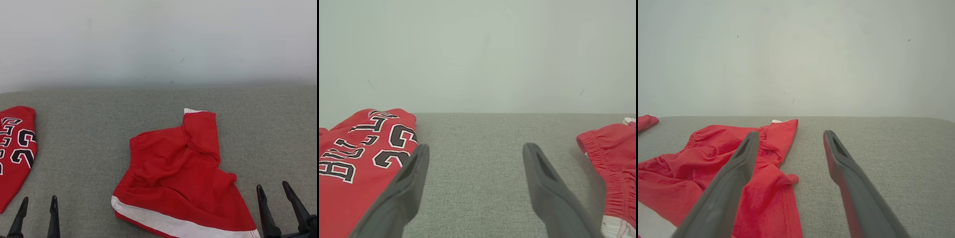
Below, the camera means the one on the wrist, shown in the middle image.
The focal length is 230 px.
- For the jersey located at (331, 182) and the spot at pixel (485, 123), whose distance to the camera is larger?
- The spot at pixel (485, 123).
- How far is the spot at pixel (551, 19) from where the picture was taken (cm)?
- 56 cm.
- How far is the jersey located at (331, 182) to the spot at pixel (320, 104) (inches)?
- 19 in.
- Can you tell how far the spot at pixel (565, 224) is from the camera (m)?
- 0.07 m.
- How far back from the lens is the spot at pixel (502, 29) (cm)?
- 57 cm.
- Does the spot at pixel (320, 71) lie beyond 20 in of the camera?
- Yes.
